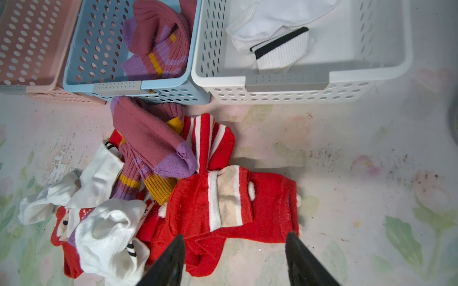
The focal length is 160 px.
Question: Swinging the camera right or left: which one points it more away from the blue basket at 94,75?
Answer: Right

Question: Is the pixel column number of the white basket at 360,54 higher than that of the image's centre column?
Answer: Yes

